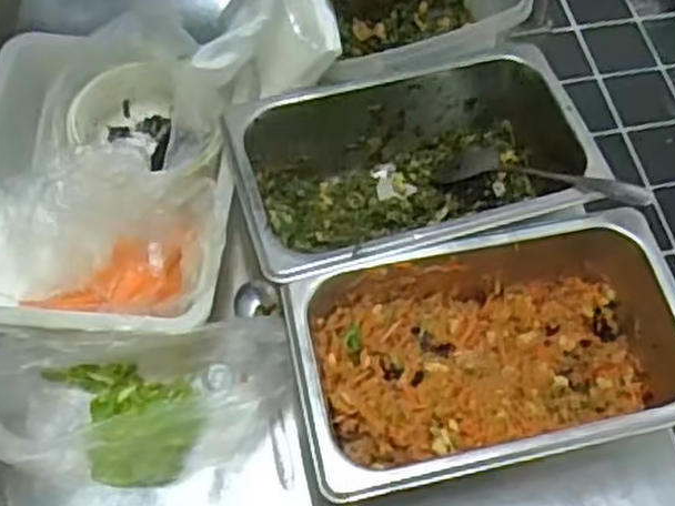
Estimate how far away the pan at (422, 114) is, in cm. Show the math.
Opposite edges: (240, 201), (580, 116)
Real span ≈ 27.5 cm
Span in pixels = √((580 - 240)² + (201 - 116)²) = 350 px
Focal length ≈ 850 px
Depth = focal length × real span / span in pixels = 850 × 27.5 / 350 = 66.8 cm
